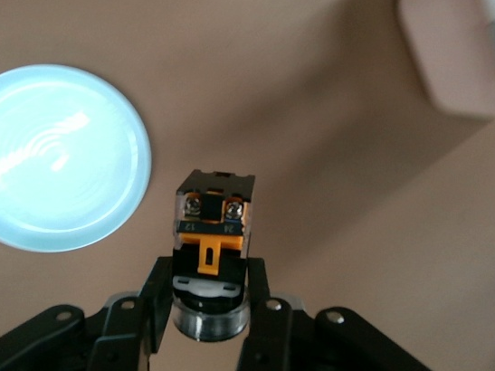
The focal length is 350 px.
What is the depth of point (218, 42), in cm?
38.5
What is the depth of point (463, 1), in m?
0.33
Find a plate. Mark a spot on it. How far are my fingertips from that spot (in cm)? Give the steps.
Where the fingertips would meet: pixel (208, 290), depth: about 16.4 cm
Plate: pixel (48, 157), depth: about 35.2 cm
Ahead = object depth - fingertip depth = 35.2 - 16.4 = 18.8 cm
Right of the fingertips: about -17.4 cm
Down from the fingertips: about -6.2 cm
Distance = sqrt(ahead^2 + right^2 + down^2) = sqrt(18.8^2 + (-17.4)^2 + (-6.2)^2) = 26.4 cm
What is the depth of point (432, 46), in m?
0.41
